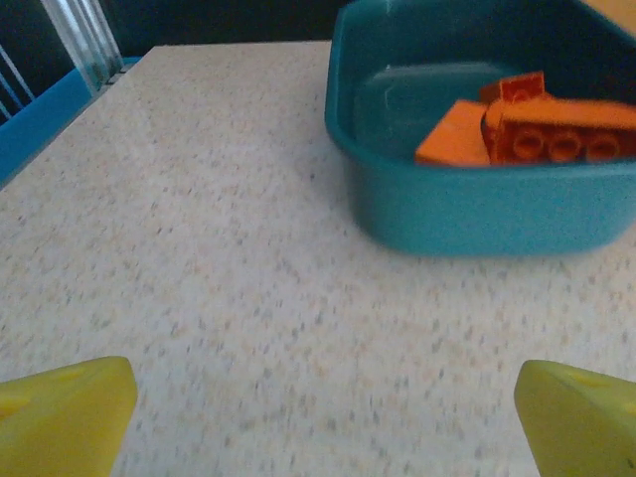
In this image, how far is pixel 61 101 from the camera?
1.378 feet

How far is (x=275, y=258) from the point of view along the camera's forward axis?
20.9 cm

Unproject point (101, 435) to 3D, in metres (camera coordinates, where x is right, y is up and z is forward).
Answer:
(-0.046, -0.042, 0.082)

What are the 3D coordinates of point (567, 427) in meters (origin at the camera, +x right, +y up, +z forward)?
(0.049, -0.037, 0.075)

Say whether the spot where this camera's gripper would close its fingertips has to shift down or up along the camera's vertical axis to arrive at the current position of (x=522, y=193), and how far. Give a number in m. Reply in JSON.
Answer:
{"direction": "up", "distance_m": 0.051}

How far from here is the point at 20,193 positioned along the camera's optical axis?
0.884ft

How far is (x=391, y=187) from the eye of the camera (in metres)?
0.16

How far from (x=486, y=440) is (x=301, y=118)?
9.93 inches

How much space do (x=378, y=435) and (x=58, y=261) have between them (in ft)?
0.65

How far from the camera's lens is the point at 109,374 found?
84 mm

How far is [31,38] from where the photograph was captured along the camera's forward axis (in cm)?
39.1

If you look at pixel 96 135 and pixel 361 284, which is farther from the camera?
pixel 96 135

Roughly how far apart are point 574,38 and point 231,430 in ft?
1.03

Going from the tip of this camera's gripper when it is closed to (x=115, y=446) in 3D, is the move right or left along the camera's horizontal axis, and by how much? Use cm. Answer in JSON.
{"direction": "left", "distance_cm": 4.7}

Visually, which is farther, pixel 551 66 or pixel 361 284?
pixel 551 66

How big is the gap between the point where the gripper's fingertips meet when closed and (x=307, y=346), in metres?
0.08

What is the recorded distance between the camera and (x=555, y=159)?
189 mm

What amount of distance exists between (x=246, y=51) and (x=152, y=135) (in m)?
0.17

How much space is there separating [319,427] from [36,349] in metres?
0.14

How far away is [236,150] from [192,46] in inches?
9.41

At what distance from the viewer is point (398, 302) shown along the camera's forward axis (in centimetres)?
18.5

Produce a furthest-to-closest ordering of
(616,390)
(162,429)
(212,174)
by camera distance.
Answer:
1. (212,174)
2. (162,429)
3. (616,390)

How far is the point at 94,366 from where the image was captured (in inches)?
3.30

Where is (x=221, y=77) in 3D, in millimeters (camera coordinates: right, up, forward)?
(-96, 159, 381)

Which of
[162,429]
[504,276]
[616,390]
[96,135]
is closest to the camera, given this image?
[616,390]

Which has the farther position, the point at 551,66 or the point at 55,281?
the point at 551,66

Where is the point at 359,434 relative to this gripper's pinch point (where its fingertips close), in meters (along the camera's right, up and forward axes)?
(0.014, -0.040, 0.052)
